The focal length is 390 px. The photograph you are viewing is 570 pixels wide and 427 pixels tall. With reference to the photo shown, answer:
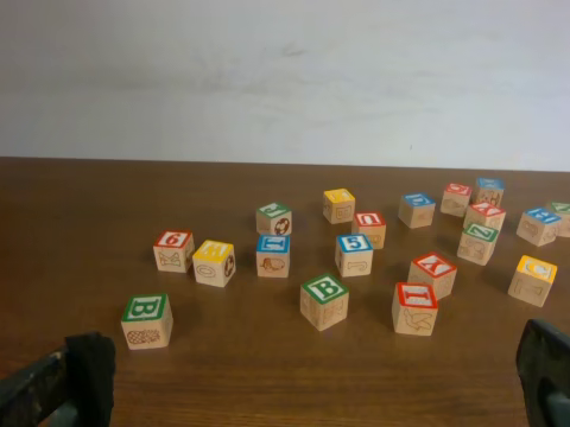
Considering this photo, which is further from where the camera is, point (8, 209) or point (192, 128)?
point (192, 128)

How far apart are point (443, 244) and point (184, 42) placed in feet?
1.436

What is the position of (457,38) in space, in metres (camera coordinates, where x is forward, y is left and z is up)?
(0.513, -0.236, 0.240)

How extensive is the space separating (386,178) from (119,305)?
40.2cm

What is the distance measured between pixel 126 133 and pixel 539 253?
1.960 ft

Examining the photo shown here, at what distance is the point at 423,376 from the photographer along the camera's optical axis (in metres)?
0.279

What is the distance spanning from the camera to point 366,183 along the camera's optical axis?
0.564 m

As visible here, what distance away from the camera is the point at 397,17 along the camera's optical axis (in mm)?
506

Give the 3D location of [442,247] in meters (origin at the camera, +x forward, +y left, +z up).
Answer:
(0.422, -0.176, -0.038)

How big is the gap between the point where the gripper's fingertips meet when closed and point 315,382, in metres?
0.204

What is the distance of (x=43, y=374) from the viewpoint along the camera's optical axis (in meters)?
0.072

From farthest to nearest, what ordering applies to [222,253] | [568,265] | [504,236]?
[504,236]
[568,265]
[222,253]

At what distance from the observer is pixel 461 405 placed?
0.848 ft

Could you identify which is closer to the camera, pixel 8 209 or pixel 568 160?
pixel 8 209

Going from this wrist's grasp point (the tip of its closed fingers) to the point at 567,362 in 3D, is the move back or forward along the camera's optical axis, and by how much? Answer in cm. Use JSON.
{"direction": "back", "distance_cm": 2.4}

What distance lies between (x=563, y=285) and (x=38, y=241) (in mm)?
559

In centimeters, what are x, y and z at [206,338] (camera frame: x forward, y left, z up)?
(31.5, 6.4, -10.1)

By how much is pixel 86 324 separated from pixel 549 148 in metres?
0.662

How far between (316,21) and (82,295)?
435mm

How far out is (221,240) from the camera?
0.441m

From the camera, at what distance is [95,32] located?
54.8 cm

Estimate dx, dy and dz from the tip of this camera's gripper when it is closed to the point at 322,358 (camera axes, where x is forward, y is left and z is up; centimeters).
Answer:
(20.0, -2.5, -7.8)

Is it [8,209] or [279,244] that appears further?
[8,209]

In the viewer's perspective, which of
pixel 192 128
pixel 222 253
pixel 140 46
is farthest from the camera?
pixel 192 128

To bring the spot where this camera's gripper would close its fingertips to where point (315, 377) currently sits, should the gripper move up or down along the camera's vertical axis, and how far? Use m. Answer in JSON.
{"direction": "down", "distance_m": 0.086}

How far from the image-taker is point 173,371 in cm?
28.8

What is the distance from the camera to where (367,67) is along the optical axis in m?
0.542
